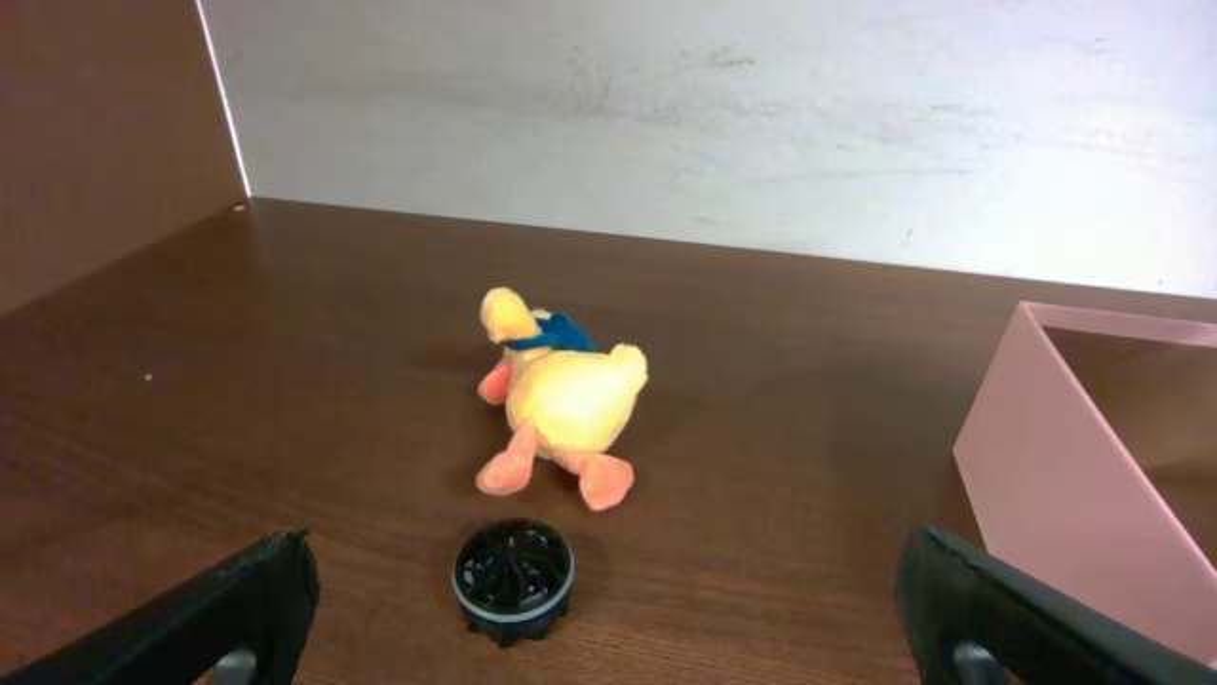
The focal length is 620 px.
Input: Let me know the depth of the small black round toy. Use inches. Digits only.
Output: 10.2
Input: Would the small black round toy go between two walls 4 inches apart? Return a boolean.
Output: true
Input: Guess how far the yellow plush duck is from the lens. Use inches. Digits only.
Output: 12.7
